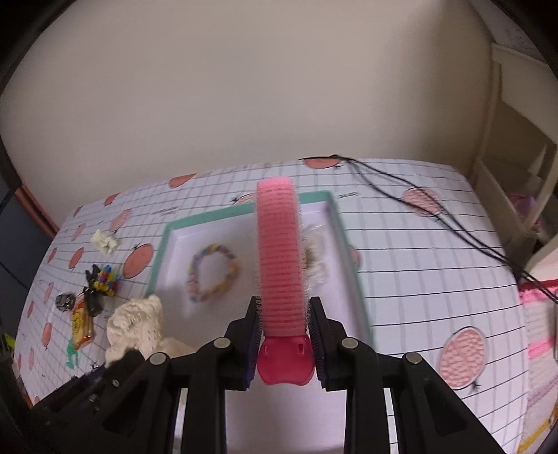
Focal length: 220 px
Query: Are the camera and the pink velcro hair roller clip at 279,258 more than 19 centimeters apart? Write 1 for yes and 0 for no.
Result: 0
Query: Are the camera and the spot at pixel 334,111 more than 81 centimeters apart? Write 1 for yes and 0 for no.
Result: 0
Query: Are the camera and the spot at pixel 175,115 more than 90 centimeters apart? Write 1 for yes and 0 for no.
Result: 0
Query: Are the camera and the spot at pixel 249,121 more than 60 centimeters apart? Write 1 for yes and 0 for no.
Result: 0
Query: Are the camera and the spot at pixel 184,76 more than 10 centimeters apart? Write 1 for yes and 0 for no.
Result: 1
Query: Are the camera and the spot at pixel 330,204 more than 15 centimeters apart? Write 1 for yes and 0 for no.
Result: 1
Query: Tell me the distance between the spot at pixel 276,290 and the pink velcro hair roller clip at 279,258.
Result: 1.4 centimeters.
